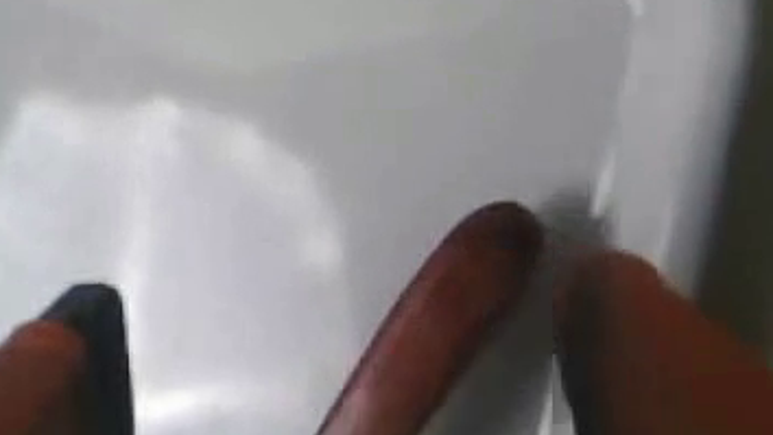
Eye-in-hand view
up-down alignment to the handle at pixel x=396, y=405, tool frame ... 3 cm down
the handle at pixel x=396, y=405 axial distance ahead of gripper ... 3 cm
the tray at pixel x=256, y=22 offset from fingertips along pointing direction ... 9 cm
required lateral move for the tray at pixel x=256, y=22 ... left
